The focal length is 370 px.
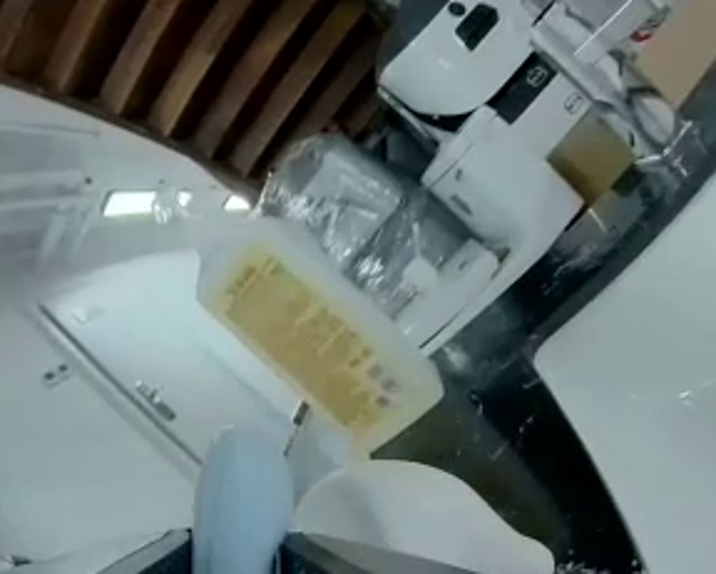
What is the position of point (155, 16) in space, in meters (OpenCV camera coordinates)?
(-0.756, -1.196, 1.302)

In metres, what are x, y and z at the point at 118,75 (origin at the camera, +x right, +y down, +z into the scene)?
(-0.978, -0.992, 1.364)

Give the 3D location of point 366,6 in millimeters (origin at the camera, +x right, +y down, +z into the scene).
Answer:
(128, -1492, 1878)

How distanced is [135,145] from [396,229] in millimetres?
1994

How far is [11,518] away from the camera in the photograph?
2.990 ft

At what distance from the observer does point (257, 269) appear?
0.282 meters

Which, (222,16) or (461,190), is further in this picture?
(222,16)

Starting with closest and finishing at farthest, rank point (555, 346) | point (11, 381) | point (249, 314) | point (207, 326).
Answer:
point (555, 346) < point (249, 314) < point (11, 381) < point (207, 326)

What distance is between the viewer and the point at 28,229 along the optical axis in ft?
5.846

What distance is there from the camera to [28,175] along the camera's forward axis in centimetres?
150.1

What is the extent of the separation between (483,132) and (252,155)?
1.537 meters

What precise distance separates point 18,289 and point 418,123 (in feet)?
7.917

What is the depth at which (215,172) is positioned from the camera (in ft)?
6.566

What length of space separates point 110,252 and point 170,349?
1079 millimetres

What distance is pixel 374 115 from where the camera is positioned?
228.0 centimetres

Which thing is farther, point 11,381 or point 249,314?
point 11,381

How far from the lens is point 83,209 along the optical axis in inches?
82.30

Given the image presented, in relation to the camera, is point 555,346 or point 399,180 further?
point 399,180

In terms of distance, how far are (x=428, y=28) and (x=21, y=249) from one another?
2.553 metres

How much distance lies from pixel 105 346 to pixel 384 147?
6.774 feet

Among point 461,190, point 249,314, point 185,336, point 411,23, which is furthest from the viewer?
point 185,336

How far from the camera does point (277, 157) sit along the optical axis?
88.17 inches

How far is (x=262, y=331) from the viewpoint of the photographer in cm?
29.2
